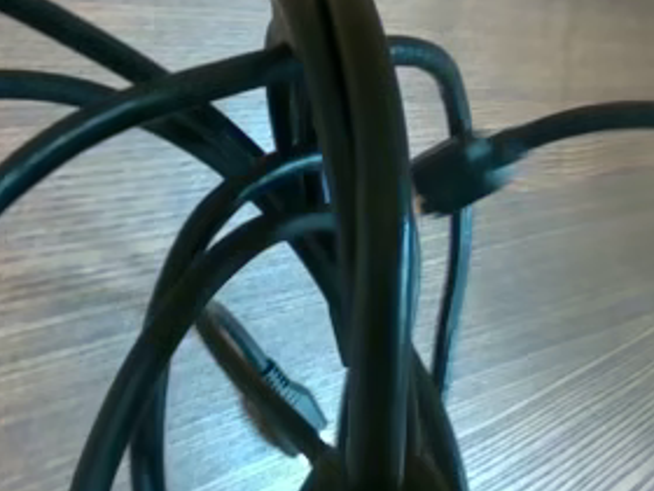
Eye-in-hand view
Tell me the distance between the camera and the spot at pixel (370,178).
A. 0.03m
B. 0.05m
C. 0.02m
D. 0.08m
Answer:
D
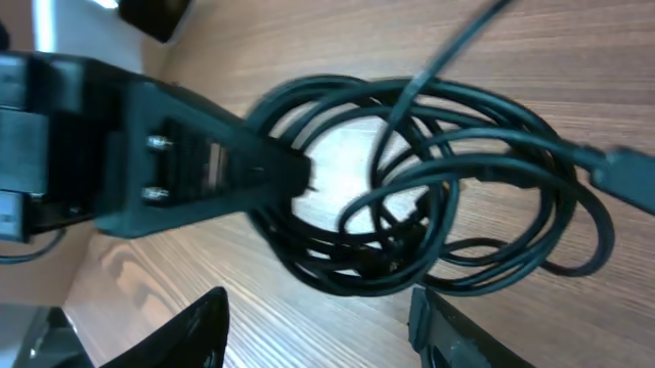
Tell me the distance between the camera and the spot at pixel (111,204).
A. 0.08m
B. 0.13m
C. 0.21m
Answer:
B
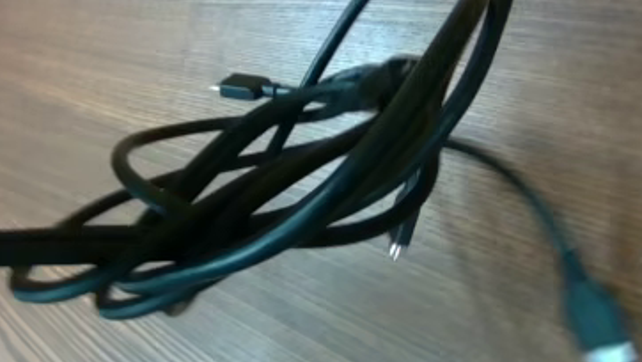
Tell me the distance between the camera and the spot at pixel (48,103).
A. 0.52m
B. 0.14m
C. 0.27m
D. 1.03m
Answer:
A
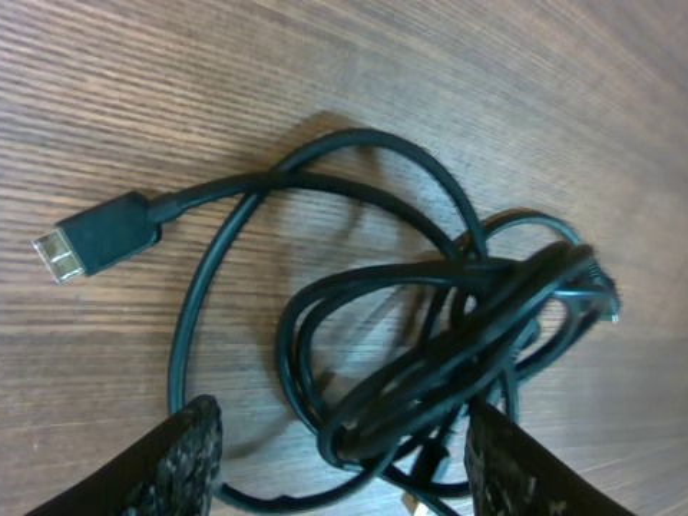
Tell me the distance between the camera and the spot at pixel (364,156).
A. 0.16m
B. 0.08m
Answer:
A
